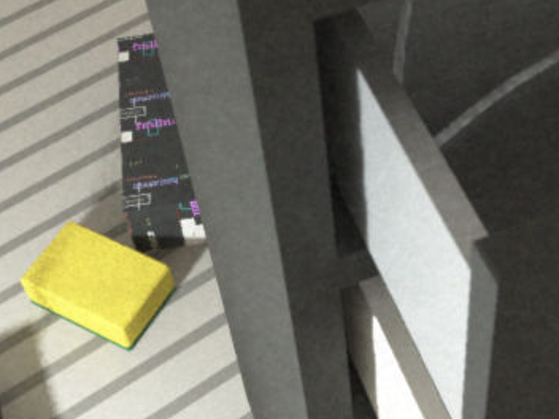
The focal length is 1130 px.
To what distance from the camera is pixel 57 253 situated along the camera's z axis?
3.135 feet

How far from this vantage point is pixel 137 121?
1003 millimetres

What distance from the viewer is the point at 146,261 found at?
0.942 m

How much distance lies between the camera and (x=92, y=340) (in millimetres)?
945

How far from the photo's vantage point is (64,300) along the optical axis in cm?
92.8

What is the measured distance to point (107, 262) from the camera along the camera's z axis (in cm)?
94.5

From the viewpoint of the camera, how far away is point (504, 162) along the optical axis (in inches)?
14.57

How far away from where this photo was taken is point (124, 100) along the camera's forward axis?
3.343ft

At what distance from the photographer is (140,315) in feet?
3.029
